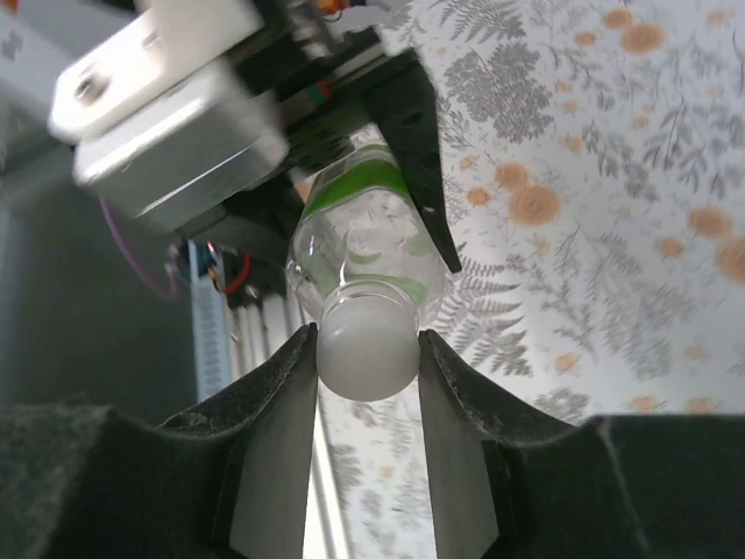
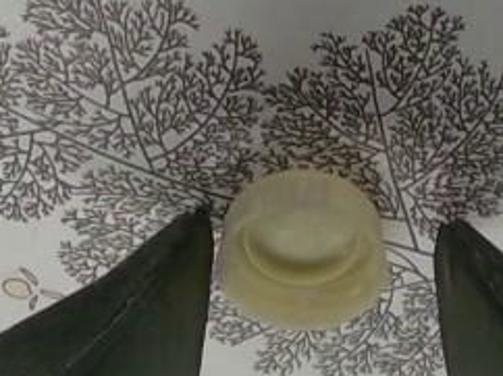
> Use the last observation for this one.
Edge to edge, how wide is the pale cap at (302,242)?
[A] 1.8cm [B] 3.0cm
B
